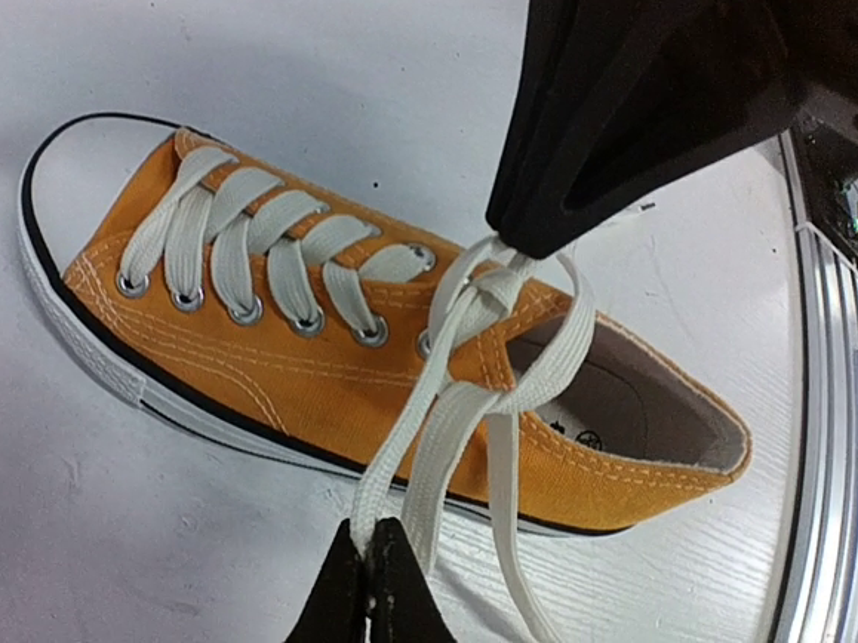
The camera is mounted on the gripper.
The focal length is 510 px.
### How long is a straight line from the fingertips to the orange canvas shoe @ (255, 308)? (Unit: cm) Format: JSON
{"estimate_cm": 6}

